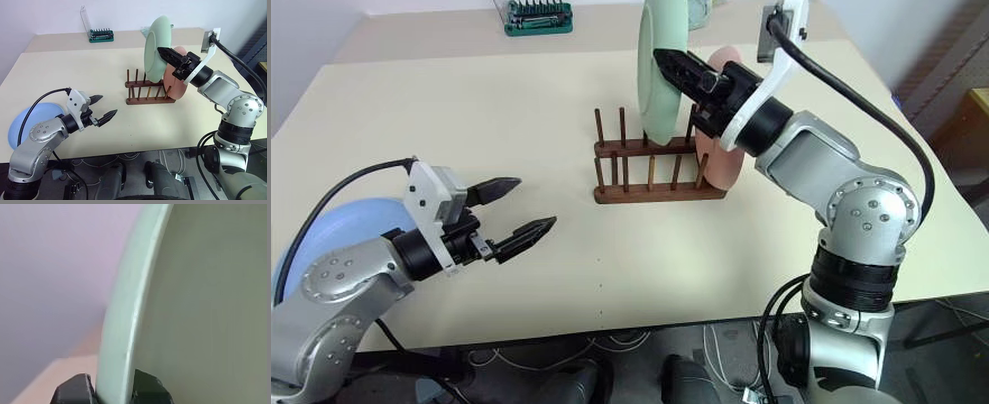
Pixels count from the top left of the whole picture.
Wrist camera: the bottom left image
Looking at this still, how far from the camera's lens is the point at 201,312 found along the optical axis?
0.132 metres

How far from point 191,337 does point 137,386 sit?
52 mm

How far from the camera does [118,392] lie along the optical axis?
0.075 metres

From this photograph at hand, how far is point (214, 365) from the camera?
13.7 centimetres

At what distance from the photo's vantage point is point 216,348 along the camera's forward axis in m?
0.139

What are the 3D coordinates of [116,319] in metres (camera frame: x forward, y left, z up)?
(0.080, 0.003, -0.003)

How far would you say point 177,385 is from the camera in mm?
120

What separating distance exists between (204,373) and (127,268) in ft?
0.201

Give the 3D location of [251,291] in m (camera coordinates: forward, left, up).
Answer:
(0.158, -0.042, 0.004)

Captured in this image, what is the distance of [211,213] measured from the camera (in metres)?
0.136

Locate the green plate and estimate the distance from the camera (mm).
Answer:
[253, 369], 158 mm

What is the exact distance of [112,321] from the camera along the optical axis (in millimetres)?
81

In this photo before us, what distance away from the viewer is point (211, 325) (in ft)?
0.449

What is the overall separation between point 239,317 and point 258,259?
25mm
